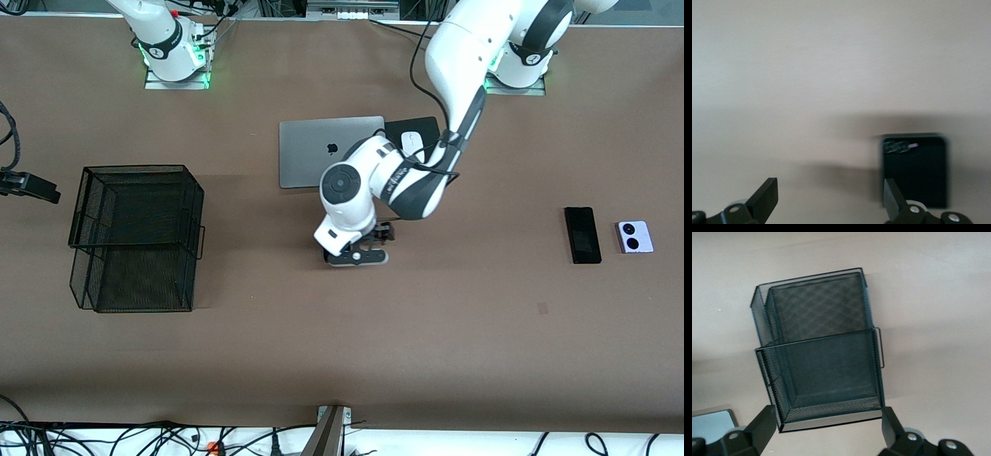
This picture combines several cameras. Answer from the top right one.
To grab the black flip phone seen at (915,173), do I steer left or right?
Right
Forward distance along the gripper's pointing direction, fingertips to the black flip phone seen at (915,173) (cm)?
2.2 centimetres
